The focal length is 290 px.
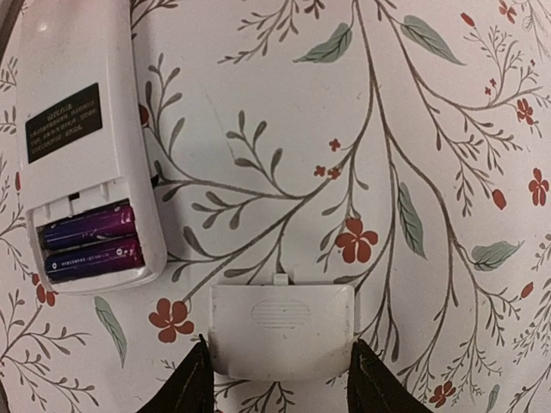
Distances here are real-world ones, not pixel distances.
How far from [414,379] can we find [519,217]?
84 millimetres

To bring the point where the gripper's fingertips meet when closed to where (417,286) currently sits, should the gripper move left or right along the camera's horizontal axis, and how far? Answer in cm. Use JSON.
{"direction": "right", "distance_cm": 5.1}

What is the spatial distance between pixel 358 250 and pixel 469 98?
0.079 metres

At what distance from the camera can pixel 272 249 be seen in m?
0.099

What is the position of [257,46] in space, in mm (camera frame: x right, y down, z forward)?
(-7, -58, 97)

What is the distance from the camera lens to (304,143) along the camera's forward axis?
9.8 cm

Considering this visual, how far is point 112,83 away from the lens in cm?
8.0

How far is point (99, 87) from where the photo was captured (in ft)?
0.261

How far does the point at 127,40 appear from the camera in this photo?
8.8cm

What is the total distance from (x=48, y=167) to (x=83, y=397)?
0.110 meters

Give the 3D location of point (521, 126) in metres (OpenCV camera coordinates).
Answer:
(0.111, -0.036, 0.098)

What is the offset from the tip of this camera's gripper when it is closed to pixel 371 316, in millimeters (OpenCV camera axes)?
(33, -11, 6)

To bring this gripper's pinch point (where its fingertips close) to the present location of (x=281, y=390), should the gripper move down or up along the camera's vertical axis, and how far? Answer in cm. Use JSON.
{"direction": "down", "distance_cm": 2.1}

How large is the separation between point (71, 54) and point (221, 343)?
11.7cm

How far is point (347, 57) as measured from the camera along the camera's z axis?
97 mm

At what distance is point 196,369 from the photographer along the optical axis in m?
0.078

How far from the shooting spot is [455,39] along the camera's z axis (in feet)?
0.319

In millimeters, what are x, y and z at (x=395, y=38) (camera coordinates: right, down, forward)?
(47, -66, 97)

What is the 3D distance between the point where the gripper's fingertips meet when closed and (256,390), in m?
0.024

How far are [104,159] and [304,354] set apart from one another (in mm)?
92

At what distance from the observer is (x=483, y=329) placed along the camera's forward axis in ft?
0.327

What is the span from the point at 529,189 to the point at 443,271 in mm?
60
